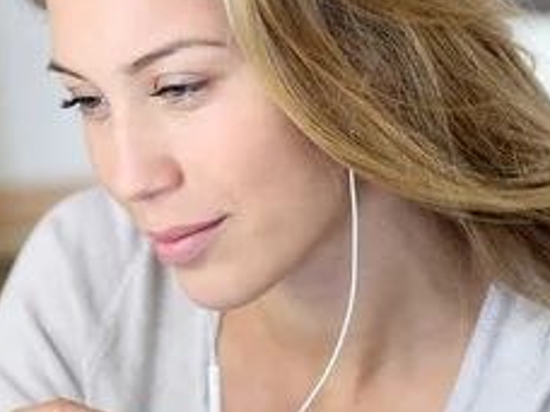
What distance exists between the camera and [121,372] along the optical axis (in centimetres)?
143

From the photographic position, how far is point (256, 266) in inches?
48.5

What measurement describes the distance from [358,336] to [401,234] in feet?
0.26

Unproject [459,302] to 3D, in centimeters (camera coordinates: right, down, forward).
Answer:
(13, 7, 141)

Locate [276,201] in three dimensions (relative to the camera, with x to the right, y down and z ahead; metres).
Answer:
(0.00, 0.00, 1.24)

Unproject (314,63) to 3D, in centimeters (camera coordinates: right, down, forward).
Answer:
(2, -9, 122)

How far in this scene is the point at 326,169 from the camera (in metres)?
1.28

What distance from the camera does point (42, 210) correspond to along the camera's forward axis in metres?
2.62

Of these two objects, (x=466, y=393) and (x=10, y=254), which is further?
(x=10, y=254)

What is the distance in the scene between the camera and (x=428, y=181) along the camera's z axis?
4.18ft

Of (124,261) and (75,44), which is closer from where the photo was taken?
(75,44)

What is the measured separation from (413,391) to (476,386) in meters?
0.06

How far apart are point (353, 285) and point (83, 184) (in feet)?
4.16

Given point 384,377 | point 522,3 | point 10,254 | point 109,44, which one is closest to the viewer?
point 109,44

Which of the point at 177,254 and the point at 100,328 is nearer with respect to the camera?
the point at 177,254

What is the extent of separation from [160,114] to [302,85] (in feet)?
0.30

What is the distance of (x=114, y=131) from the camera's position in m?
1.20

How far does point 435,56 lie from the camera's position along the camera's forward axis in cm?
129

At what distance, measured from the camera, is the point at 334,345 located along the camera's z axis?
1.42 metres

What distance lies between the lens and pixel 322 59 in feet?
4.02

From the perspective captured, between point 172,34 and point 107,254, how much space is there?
326 mm

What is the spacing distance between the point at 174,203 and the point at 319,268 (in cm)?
21

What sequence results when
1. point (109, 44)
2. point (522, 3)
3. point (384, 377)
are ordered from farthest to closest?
1. point (522, 3)
2. point (384, 377)
3. point (109, 44)
